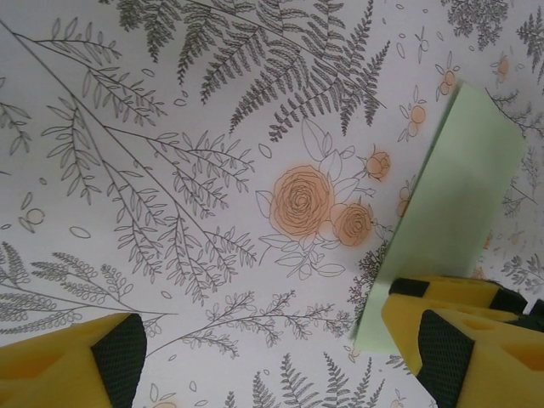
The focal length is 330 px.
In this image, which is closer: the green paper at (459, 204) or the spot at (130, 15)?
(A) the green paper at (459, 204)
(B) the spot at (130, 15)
B
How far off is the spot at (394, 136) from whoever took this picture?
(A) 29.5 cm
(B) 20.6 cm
B
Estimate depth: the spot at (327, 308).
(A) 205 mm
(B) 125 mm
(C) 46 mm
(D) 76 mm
A
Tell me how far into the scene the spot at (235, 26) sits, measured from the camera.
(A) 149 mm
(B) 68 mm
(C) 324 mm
A
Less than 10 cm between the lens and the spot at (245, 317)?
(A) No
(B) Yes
A
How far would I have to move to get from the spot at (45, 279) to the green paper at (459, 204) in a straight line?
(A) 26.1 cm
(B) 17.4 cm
A
